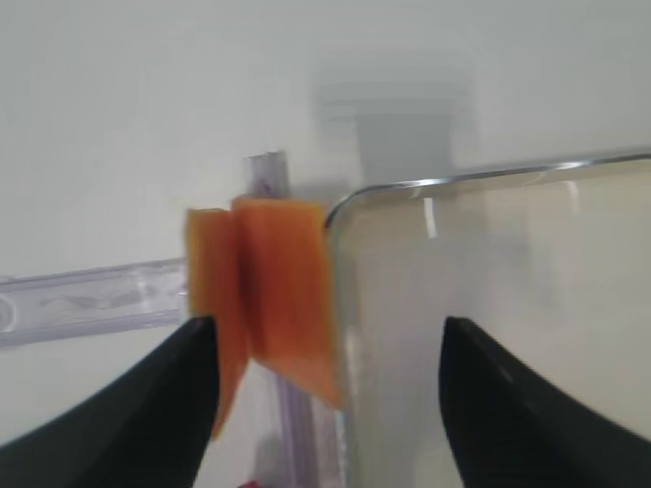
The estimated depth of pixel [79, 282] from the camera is 265 mm.
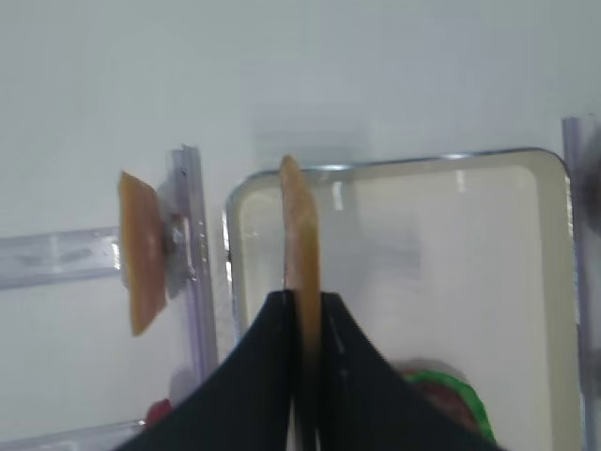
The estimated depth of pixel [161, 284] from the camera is 294 mm.
